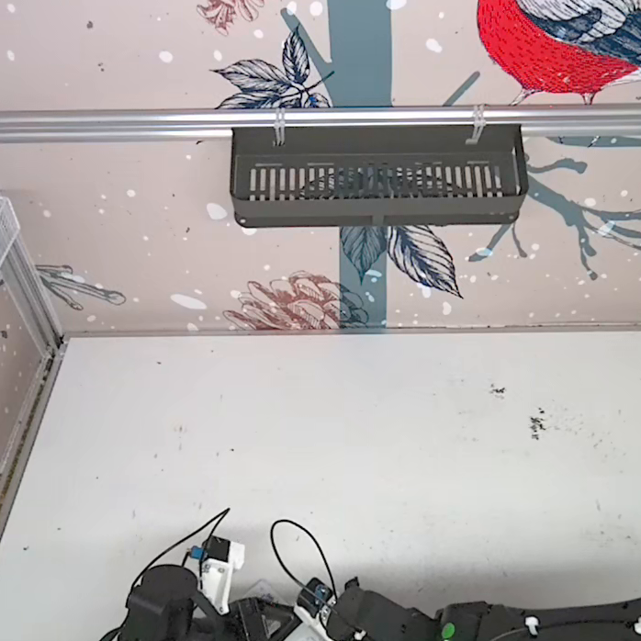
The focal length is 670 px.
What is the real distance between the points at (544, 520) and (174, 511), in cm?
55.5
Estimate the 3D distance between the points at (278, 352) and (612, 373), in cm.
60.2
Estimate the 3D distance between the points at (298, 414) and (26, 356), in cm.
53.4
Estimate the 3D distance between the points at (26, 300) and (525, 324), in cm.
93.7
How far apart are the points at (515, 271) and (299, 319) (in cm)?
40.8
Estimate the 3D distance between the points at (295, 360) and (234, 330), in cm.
15.4
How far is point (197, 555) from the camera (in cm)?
78.2
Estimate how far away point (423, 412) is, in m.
1.125
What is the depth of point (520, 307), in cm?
126.3
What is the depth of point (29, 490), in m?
1.054
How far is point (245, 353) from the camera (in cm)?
124.2
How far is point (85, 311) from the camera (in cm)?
126.5
